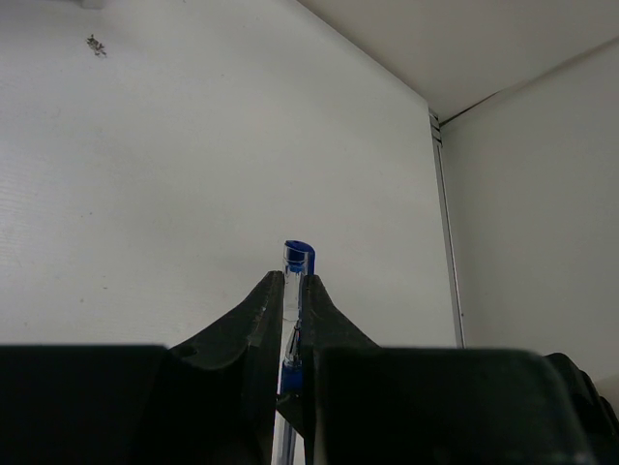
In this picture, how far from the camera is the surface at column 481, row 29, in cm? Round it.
The surface at column 481, row 29 sits about 64 centimetres away.
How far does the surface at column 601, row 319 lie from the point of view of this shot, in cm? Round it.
Roughly 60 centimetres from the viewpoint.
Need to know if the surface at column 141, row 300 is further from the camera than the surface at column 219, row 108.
No.
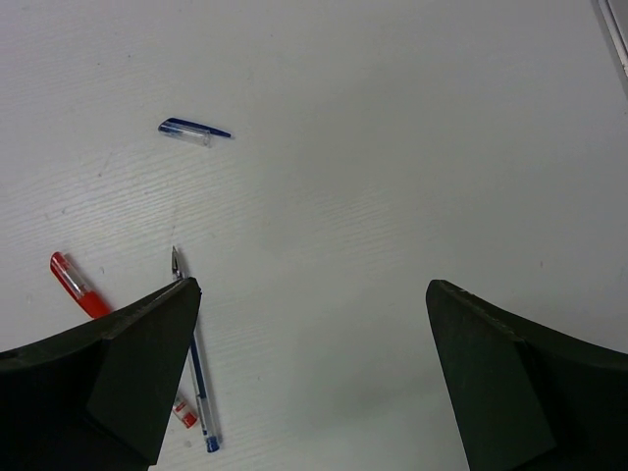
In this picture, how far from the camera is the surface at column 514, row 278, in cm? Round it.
The surface at column 514, row 278 sits about 27 centimetres away.
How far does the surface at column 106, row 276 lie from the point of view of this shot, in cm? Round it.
Roughly 26 centimetres from the viewpoint.
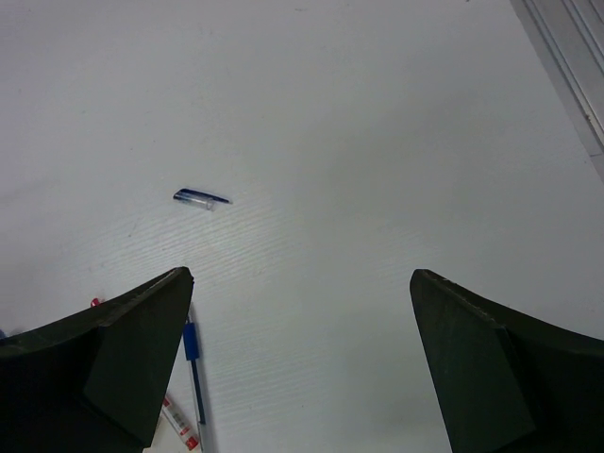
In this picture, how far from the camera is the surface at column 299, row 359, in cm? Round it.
The surface at column 299, row 359 sits about 29 centimetres away.
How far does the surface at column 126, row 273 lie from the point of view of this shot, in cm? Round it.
Roughly 32 centimetres from the viewpoint.
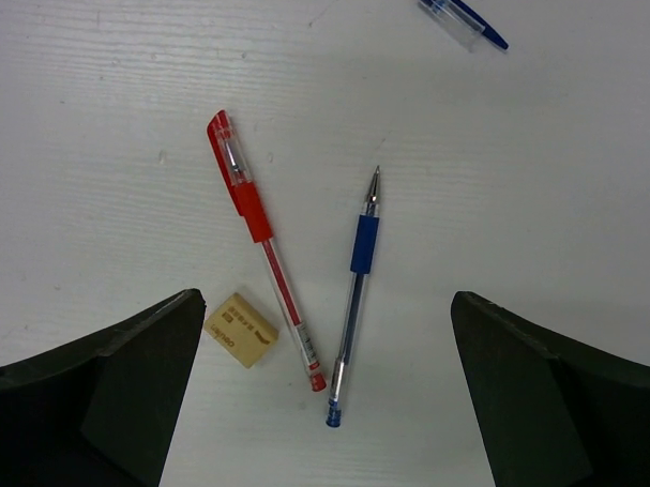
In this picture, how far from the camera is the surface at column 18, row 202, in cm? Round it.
The surface at column 18, row 202 sits about 21 centimetres away.
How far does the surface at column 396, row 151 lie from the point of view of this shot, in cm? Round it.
Roughly 21 centimetres from the viewpoint.
